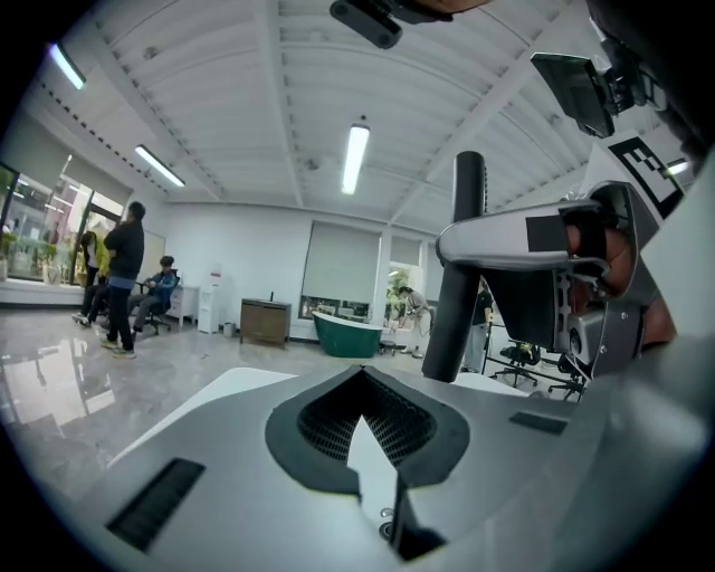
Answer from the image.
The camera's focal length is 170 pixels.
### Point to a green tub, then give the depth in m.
(349, 332), 2.57 metres

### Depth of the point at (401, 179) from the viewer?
Around 2.30 metres.

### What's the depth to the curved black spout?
There isn't a curved black spout in this view.

